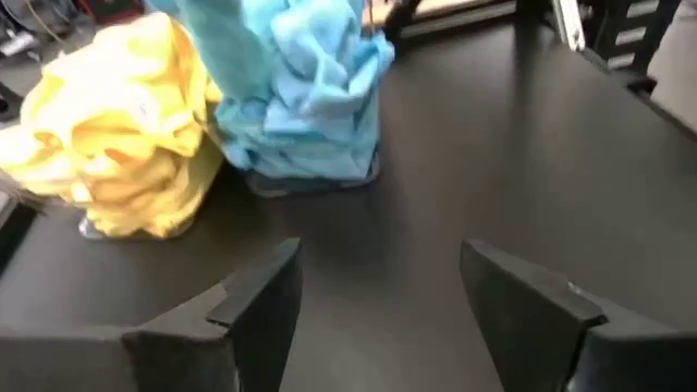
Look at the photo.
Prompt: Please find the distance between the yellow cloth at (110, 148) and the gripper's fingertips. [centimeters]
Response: 28.4

